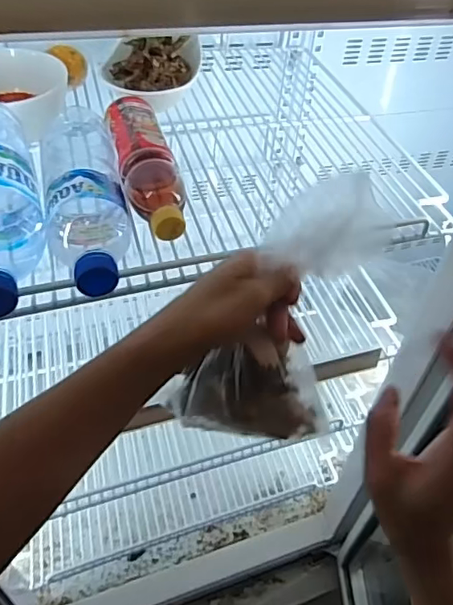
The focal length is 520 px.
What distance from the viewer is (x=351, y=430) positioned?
82.7 centimetres

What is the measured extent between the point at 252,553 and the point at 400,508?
77.9 centimetres

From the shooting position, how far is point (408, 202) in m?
0.54

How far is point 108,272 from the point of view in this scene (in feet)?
1.30

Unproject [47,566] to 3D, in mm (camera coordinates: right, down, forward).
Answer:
(-275, 402, 898)

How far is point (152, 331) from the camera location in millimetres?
324

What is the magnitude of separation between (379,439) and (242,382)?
0.11m

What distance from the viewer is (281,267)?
371 millimetres

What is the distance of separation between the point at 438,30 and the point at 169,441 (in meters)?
0.84

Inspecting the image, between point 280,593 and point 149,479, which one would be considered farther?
point 280,593

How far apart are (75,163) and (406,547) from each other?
1.409 feet

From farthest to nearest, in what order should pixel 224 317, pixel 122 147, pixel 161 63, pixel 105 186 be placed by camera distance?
pixel 161 63 > pixel 122 147 > pixel 105 186 > pixel 224 317

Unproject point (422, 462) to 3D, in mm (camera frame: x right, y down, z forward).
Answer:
(111, 88, 300)

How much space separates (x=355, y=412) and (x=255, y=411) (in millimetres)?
477

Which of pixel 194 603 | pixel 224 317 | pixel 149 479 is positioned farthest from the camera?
pixel 194 603

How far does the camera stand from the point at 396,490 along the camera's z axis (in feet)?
1.02

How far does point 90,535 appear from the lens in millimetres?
940

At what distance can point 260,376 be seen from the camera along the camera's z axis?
1.255 feet

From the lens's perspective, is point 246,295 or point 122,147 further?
point 122,147

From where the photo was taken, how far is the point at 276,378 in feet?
1.26

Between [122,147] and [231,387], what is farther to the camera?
[122,147]

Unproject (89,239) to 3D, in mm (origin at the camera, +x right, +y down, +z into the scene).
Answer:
(-116, -57, 449)

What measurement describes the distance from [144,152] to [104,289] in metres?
0.15
